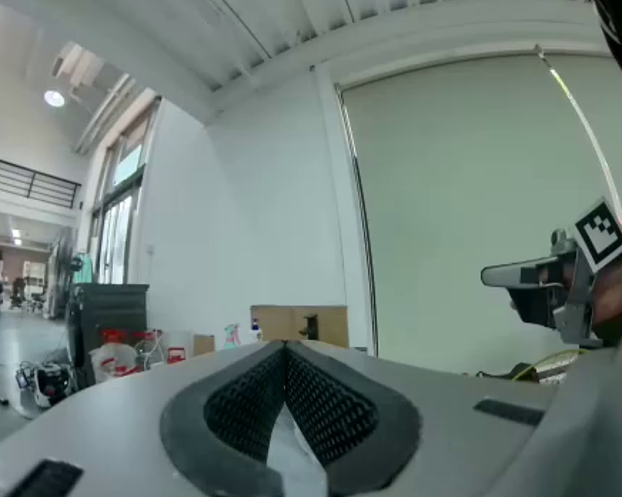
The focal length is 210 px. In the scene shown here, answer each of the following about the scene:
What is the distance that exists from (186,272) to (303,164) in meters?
1.27

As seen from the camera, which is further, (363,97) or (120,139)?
(120,139)

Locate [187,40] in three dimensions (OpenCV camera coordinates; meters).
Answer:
(-0.899, -1.588, 1.050)

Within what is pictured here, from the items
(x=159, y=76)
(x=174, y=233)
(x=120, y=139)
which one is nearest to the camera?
(x=159, y=76)

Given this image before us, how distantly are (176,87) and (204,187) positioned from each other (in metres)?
0.88

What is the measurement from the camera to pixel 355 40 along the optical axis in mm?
1174

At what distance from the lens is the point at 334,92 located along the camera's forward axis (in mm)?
1270

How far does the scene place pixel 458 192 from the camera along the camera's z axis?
3.733 ft

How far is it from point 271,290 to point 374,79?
1.73 m

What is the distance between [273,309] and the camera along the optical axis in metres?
1.24

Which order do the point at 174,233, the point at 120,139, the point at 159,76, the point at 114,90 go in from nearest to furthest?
the point at 159,76 < the point at 174,233 < the point at 114,90 < the point at 120,139

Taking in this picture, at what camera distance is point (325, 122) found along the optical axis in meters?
1.25

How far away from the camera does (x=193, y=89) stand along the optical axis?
1405mm

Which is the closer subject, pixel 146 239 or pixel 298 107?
pixel 298 107

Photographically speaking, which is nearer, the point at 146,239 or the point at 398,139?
the point at 398,139

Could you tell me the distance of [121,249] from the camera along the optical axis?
2.73 meters

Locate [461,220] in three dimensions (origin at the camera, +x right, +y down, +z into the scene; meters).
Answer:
(0.869, -0.147, 1.124)

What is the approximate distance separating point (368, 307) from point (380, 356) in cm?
37.8

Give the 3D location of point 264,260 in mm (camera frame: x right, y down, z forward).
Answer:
(-289, 78, 1326)

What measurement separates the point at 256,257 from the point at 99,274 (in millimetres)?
4292

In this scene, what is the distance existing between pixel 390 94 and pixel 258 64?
43.91 inches

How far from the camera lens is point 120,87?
2644 millimetres

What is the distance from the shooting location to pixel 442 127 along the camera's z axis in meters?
1.19
